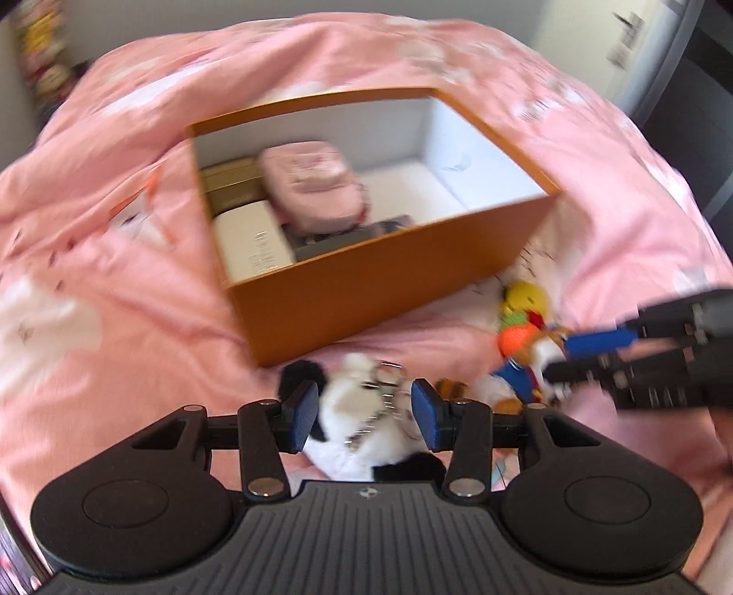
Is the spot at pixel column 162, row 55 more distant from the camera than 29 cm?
Yep
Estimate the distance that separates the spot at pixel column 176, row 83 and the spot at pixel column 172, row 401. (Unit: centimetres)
Roughly 42.0 cm
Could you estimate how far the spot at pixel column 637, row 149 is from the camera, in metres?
Roughly 0.622 m
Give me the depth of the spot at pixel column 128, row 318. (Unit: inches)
Roughly 9.2 in
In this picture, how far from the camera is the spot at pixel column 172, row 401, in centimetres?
Roughly 20.6 cm
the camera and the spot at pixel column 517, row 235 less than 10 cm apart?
Nope
